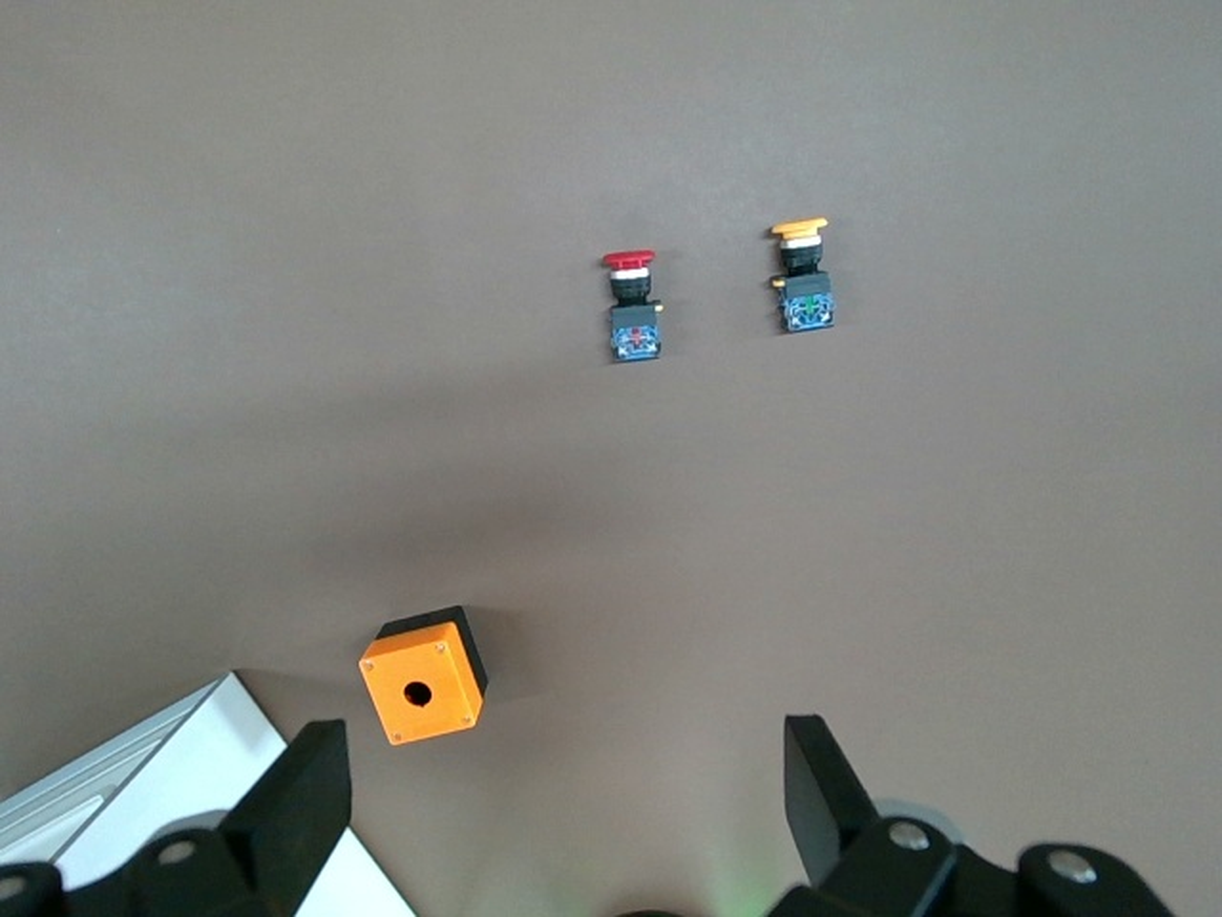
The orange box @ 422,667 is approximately 9 cm in width.
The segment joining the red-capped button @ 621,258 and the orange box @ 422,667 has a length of 34 cm.
